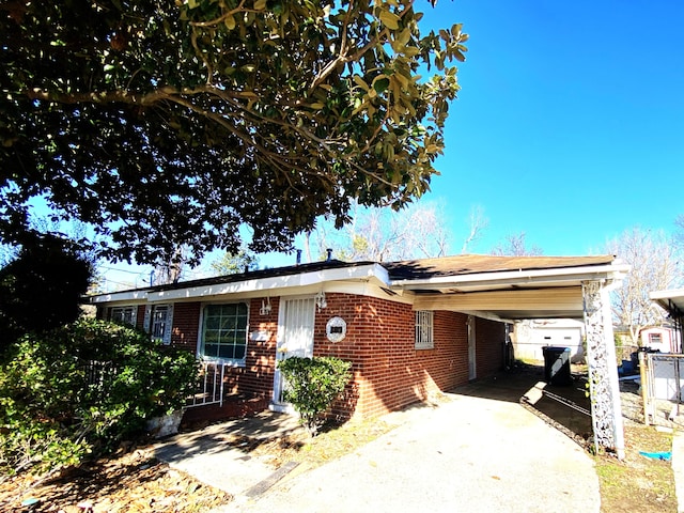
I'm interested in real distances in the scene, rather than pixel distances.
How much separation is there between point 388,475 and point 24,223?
809 cm

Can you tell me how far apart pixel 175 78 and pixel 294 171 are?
232 cm

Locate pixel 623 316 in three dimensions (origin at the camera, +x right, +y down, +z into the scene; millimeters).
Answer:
(19631, 4209, 26047)

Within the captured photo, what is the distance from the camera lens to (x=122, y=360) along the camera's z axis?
209 inches

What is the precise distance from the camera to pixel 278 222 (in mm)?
8977

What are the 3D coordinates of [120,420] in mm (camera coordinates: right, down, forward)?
(-2961, 2190, 4988)

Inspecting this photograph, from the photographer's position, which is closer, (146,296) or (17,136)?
(17,136)

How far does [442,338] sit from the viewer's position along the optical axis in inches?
420

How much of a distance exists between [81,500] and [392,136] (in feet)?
16.4

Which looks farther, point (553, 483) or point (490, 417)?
point (490, 417)

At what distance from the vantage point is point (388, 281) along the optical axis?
7.42 meters

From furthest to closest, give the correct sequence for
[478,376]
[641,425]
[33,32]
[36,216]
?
[478,376]
[36,216]
[641,425]
[33,32]

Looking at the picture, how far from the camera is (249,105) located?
14.4 ft

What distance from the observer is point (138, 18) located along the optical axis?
14.1 ft

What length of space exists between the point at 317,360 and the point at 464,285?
3.05 m

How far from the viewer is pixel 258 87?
4.55 m

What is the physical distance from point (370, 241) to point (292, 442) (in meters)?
22.9

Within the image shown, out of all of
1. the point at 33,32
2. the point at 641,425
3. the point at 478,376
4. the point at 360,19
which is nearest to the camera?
the point at 360,19

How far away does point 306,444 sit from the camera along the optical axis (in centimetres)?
567

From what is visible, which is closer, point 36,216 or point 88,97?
point 88,97

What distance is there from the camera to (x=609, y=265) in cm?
549

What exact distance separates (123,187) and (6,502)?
230 inches

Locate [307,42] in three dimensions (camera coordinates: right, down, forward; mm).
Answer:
(-382, -2354, 4105)
